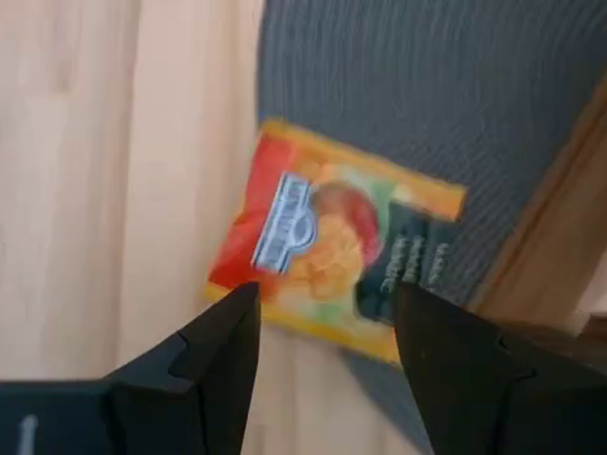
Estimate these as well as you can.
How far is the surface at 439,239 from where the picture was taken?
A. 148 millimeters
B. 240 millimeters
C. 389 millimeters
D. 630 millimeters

A. 148 millimeters

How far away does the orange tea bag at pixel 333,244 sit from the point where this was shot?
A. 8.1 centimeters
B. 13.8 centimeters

B. 13.8 centimeters

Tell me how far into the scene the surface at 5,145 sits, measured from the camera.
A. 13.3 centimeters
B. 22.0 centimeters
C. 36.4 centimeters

A. 13.3 centimeters

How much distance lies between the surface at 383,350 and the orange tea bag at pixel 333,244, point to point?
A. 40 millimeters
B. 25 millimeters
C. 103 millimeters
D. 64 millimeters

A. 40 millimeters

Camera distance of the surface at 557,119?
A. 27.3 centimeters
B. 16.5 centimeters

B. 16.5 centimeters

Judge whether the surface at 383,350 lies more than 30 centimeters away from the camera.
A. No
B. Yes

A. No

